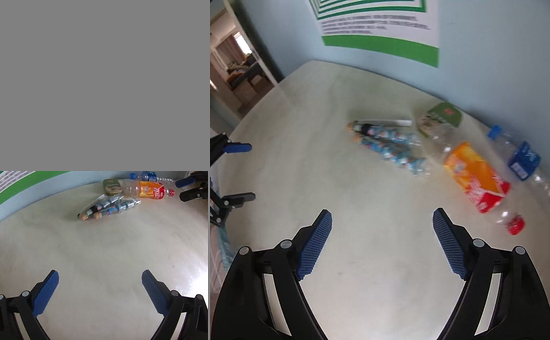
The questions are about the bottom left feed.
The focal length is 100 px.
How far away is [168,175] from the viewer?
389 millimetres

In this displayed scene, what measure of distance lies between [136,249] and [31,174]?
1.550 ft

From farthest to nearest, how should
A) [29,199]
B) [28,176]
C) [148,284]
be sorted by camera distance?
[29,199], [28,176], [148,284]

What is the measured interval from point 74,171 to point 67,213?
0.638 ft

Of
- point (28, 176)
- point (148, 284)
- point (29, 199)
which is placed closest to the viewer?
point (148, 284)

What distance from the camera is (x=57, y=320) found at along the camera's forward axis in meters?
0.196

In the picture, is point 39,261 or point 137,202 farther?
point 137,202

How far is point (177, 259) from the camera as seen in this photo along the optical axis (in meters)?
0.251

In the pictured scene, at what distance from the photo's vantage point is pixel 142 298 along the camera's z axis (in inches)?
8.62

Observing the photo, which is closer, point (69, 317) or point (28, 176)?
point (69, 317)

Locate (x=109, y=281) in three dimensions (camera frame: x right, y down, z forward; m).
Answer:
(0.014, 0.061, 0.235)

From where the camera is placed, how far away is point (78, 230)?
0.285m

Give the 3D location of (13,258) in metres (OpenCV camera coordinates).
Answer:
(-0.300, 0.019, 0.250)

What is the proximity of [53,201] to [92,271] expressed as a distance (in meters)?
0.318

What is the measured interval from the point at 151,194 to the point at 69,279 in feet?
1.215

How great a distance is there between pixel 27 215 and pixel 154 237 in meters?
0.474

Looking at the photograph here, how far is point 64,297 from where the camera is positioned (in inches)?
8.61

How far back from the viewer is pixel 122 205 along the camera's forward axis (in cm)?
28.0

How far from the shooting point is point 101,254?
0.259m

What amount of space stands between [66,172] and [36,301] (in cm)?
44.2

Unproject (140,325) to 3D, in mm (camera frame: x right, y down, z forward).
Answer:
(87, 166, 194)

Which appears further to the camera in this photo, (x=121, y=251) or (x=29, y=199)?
(x=29, y=199)

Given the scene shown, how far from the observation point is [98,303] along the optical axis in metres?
0.216
